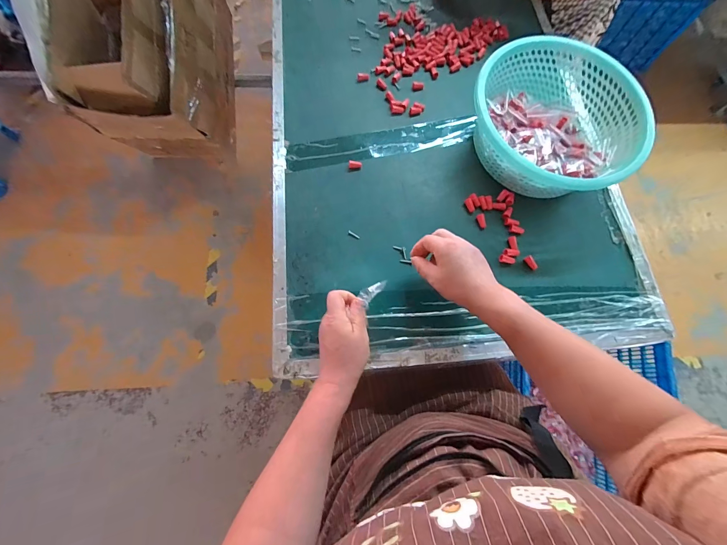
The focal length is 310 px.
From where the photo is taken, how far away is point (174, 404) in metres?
1.111

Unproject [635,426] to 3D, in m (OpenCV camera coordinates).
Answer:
(0.251, 0.142, 0.289)

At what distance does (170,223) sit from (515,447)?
1408 mm

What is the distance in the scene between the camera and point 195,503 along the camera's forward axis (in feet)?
3.314

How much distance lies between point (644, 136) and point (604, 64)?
0.145 m

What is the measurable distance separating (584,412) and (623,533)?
0.163 metres

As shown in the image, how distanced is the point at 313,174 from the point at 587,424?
51.5 cm

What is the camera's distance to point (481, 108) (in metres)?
0.472

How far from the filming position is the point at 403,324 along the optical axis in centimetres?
47.2

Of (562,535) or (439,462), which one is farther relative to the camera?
(439,462)

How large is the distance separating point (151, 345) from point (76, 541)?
602 mm

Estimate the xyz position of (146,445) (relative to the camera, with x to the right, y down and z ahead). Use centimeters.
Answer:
(-73.4, 58.5, 105.9)

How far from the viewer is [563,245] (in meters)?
0.528

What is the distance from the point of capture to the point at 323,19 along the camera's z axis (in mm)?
683

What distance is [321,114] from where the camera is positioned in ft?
1.985

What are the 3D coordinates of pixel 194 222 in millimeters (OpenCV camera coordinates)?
(-693, -207, 1290)

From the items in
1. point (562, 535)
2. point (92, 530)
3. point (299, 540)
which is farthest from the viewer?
point (92, 530)

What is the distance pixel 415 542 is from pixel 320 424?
0.184m

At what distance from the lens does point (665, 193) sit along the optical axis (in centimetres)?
141.6

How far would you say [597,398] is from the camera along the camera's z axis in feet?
1.019

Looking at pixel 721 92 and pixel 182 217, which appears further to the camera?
pixel 721 92

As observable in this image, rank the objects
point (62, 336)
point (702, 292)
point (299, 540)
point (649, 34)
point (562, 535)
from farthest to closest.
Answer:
point (649, 34), point (702, 292), point (62, 336), point (299, 540), point (562, 535)
